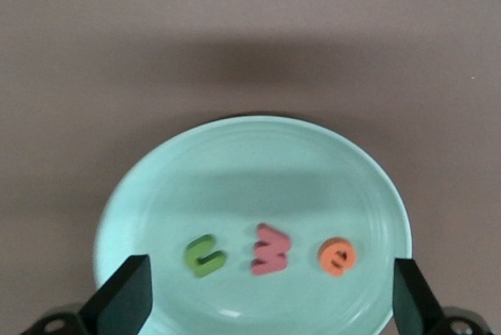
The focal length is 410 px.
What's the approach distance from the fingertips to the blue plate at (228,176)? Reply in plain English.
In the pointing direction, the distance still to close between the jaws and the blue plate at (228,176) is 10.3 cm.
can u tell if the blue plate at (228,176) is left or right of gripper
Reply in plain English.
To bring the tool in line with the blue plate at (228,176), nudge it left.
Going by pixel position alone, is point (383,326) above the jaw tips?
No.
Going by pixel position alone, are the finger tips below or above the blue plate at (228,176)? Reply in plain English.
The finger tips appear below the blue plate at (228,176) in the image.
